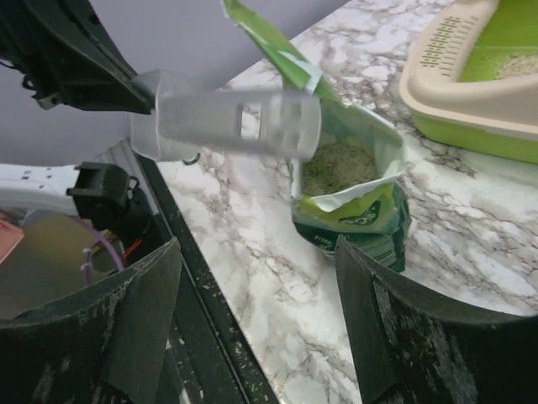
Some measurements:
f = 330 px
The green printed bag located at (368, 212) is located 148 mm from the end effector's fingertips.
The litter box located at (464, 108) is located 380 mm from the end effector's fingertips.
